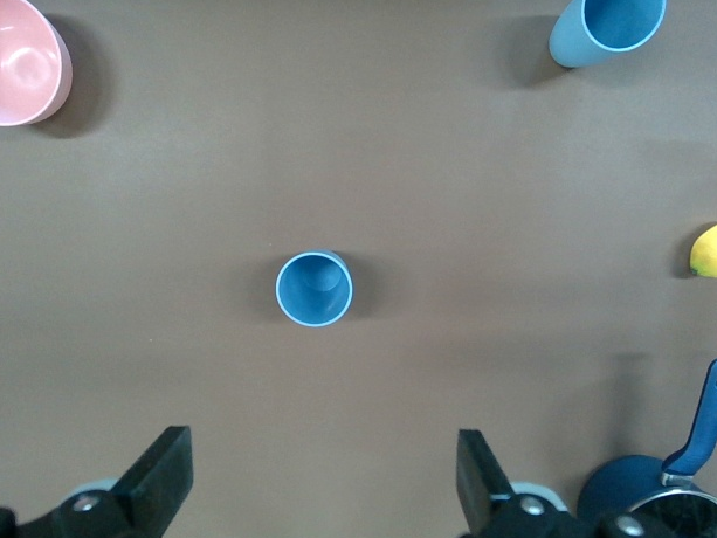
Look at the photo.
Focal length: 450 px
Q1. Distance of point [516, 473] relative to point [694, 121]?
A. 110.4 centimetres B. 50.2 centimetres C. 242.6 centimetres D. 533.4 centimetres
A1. B

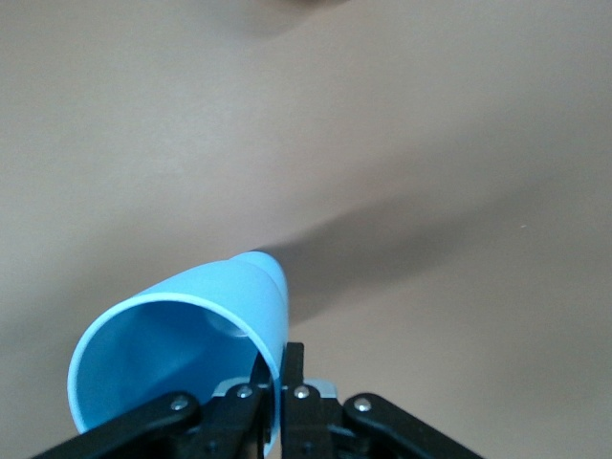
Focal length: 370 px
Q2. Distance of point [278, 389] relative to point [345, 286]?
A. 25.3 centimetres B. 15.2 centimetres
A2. A

